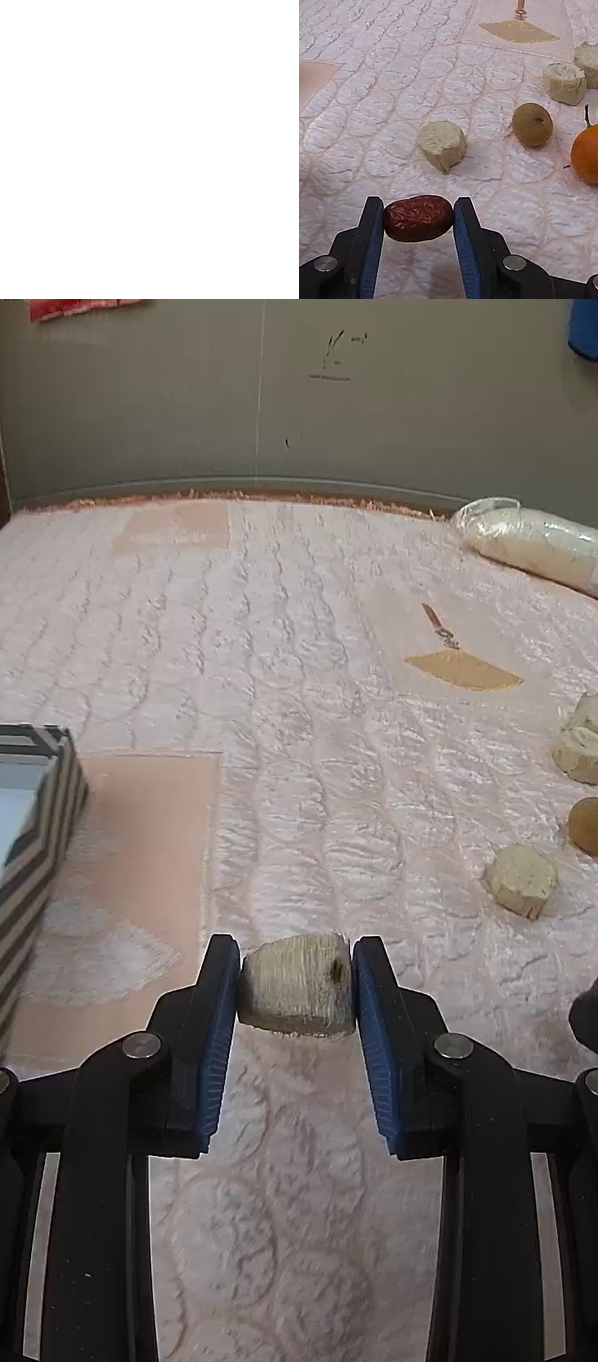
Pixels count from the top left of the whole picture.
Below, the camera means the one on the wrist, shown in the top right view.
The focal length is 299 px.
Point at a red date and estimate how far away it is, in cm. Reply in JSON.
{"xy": [418, 219], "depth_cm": 11.6}
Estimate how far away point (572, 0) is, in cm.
27.9
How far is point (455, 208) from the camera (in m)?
0.120
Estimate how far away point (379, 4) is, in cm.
34.0
